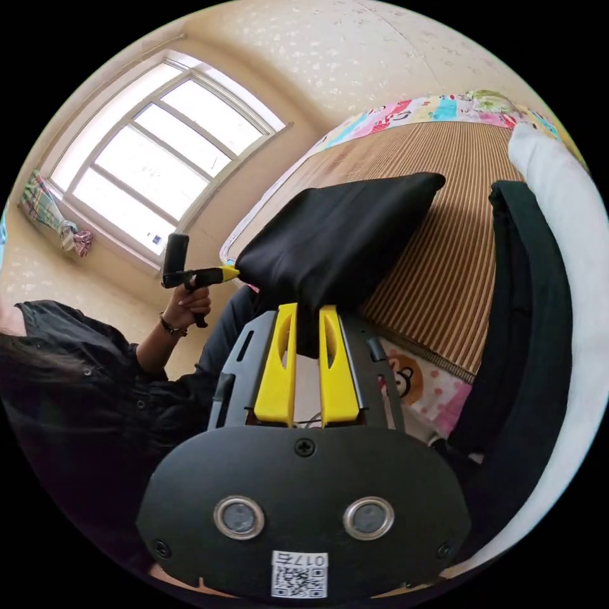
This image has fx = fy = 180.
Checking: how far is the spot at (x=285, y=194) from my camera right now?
68.2cm
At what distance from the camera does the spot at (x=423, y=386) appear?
14.9cm
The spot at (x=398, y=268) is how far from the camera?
21.5cm
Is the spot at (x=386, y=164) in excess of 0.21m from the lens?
Yes
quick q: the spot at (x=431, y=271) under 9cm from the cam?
No
